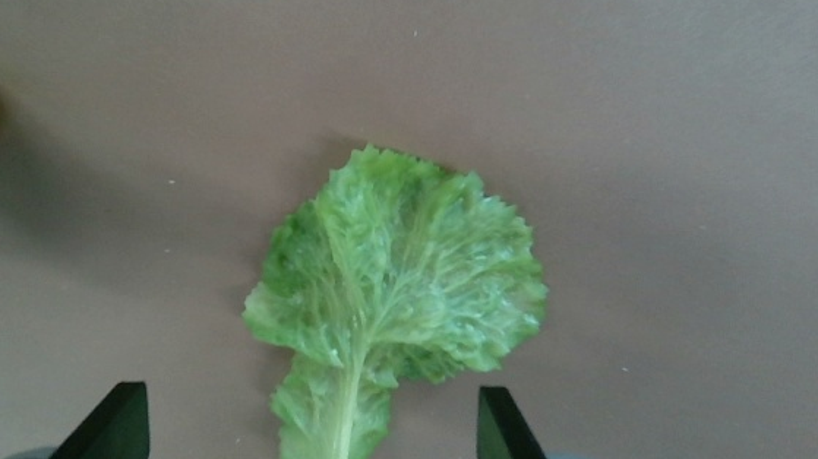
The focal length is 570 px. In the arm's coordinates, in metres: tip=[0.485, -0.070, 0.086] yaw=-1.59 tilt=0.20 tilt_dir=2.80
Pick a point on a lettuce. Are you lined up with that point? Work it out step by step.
Lettuce: pixel (401, 274)
Spot straight below the gripper: (338, 286)
Offset right in the image ≈ 0.026 m
Offset up in the image ≈ 0.005 m
Image right, in the arm's axes = (cos(yaw), sin(yaw)) = (cos(-1.59), sin(-1.59)) = (-0.019, -1.000)
Image up, in the arm's axes = (-sin(yaw), cos(yaw)) = (1.000, -0.019)
Move = offset right × image right + offset up × image up = 0.026 × (-0.019, -1.000) + 0.005 × (1.000, -0.019) = (0.005, -0.026) m
New position = tip + move = (0.485, -0.070) + (0.005, -0.026) = (0.490, -0.096) m
Length of the move = √(0.005² + (-0.026)²) = 0.026 m
Lined up (within 0.02 m)? 0.026 ≥ 0.02, so no
